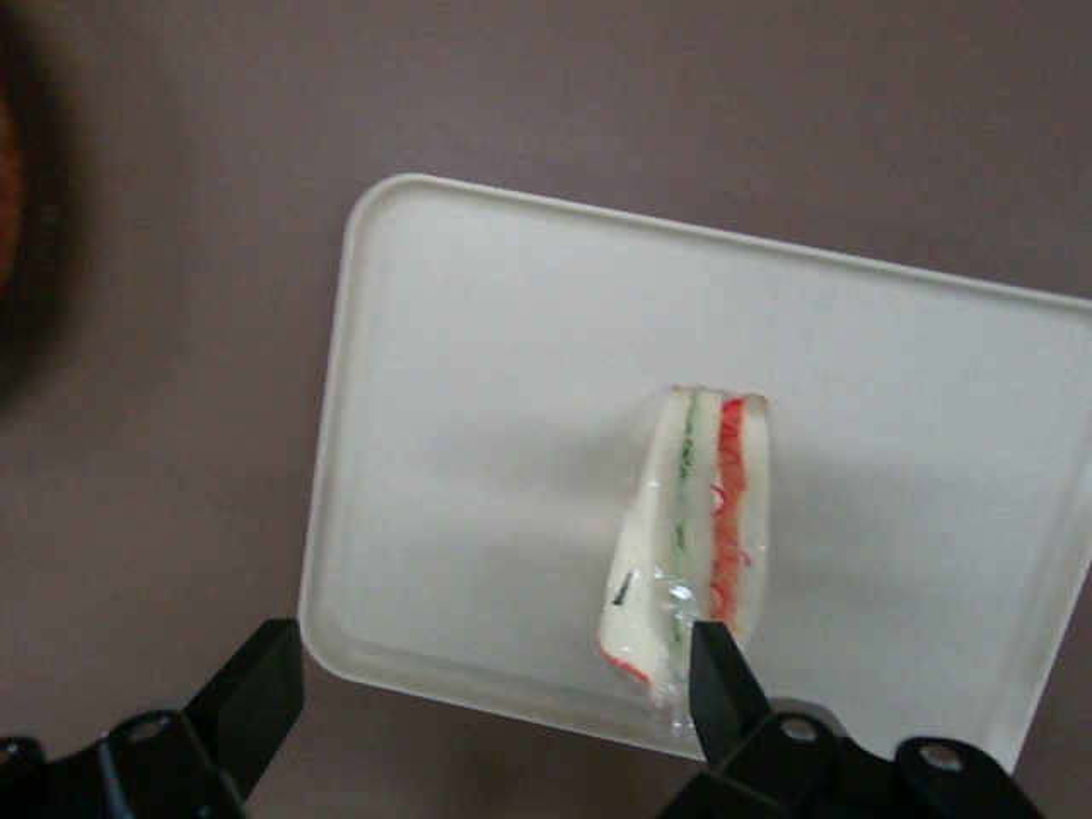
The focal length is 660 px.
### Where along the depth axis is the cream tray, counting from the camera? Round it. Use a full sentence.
The distance between the lens and the cream tray is 34 centimetres.

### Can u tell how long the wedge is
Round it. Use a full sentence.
The longest visible dimension of the wedge is 15 centimetres.

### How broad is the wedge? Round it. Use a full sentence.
The real width of the wedge is roughly 7 centimetres.

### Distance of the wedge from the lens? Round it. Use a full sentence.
Relative to the camera, the wedge sits at a depth of 29 centimetres.

